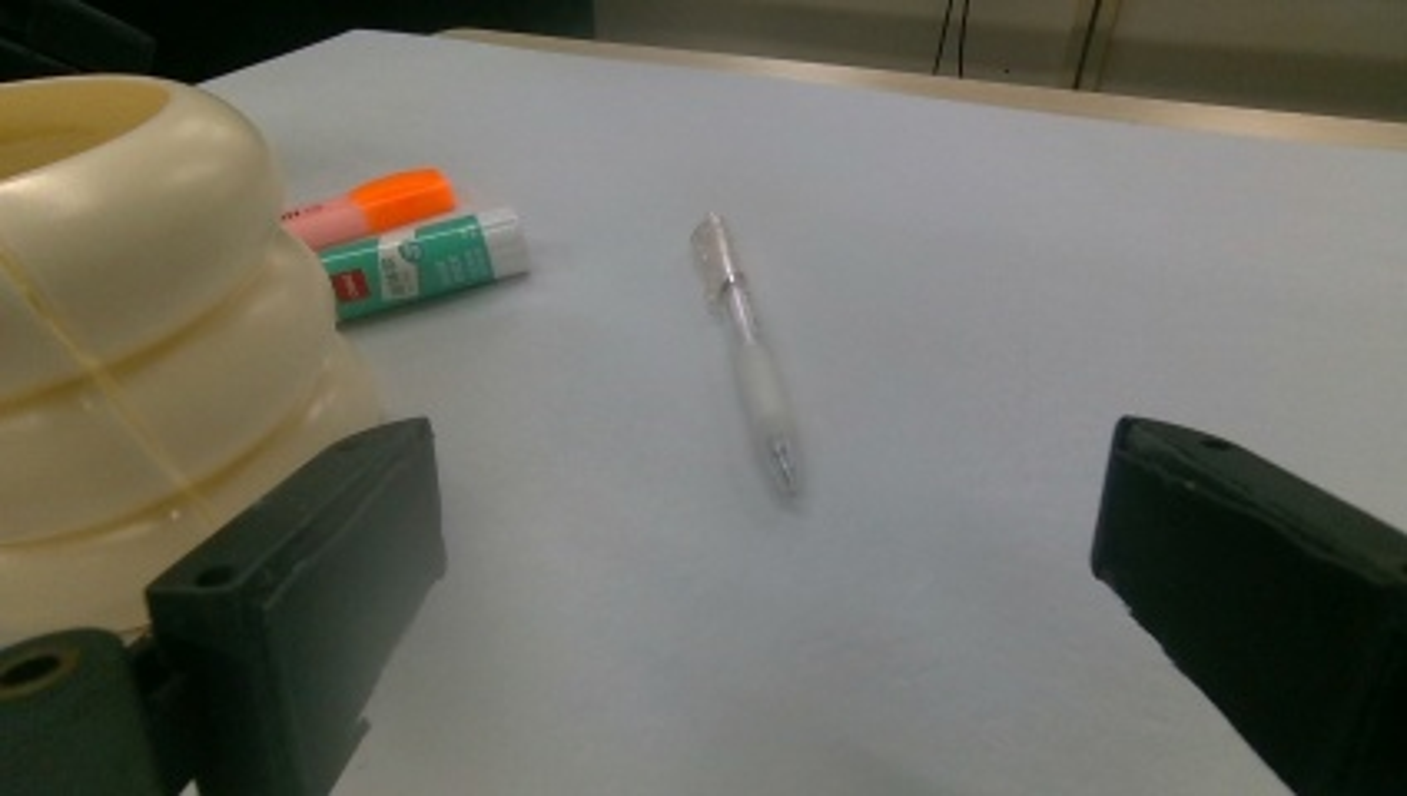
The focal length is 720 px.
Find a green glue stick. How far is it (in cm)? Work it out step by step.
Position in the image: (452, 257)
Opposite edges: (417, 230), (434, 297)
Size in pixels = sqrt((434 - 417)^2 + (297 - 230)^2) = 69 px
Real size: about 2.4 cm
Depth = focal length * real size / size in pixels = 720 * 2.4 / 69 = 25.0 cm
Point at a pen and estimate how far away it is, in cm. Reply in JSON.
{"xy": [758, 383], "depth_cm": 21.2}
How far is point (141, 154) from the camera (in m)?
0.130
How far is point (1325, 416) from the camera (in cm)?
19.1
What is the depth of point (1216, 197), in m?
0.283
